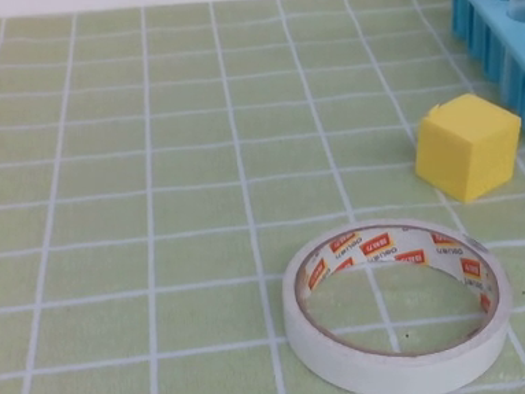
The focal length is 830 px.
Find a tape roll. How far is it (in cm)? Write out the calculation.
Position in the image: (391, 376)
Opposite edges: (284, 314), (512, 306)
Size in the image = sqrt((512 - 284)**2 + (314 - 306)**2) = 228 px
Physical size ~ 9.0 cm
Depth = focal length * physical size / size in the image = 830 * 9.0 / 228 = 32.8 cm
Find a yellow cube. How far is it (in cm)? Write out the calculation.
Position in the image: (468, 136)
Opposite edges: (421, 126), (513, 169)
Size in the image = sqrt((513 - 421)**2 + (169 - 126)**2) = 102 px
Physical size ~ 5.2 cm
Depth = focal length * physical size / size in the image = 830 * 5.2 / 102 = 42.3 cm
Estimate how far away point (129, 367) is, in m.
0.331
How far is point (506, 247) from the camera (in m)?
0.387
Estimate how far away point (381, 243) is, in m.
0.376
